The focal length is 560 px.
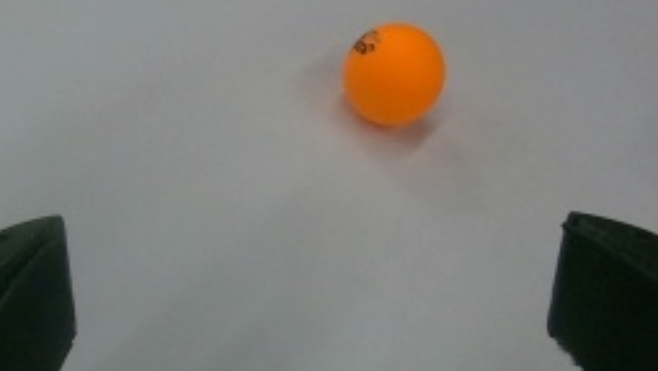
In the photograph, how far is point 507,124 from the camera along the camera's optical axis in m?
0.261

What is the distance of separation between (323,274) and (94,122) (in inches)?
4.17

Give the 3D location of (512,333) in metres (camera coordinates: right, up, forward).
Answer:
(0.061, -0.050, 0.197)

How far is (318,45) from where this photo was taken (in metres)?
0.267

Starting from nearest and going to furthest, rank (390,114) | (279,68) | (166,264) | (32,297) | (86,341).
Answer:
(32,297) < (86,341) < (166,264) < (390,114) < (279,68)

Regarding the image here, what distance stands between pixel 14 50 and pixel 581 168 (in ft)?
0.808

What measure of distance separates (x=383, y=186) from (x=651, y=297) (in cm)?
15.2

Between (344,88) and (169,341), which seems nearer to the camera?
(169,341)

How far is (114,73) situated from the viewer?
0.226 m

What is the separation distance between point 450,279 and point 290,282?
5.8 centimetres

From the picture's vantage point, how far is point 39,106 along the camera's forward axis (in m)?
0.207

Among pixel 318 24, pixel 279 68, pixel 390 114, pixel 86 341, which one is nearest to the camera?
pixel 86 341

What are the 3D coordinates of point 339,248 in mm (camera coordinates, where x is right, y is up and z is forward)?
(3, -23, 201)

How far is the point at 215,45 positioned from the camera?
25.1cm

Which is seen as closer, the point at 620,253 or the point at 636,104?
the point at 620,253

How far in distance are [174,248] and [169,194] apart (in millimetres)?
23

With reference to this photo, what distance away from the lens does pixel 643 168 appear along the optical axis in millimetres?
264

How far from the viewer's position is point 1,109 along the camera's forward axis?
0.663 feet

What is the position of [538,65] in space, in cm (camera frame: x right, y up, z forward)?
(10.1, 5.9, 29.4)

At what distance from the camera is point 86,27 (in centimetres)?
23.9

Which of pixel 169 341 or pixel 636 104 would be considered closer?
pixel 169 341

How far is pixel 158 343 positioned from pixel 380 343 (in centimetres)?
7.1

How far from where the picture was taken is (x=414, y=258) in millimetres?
206
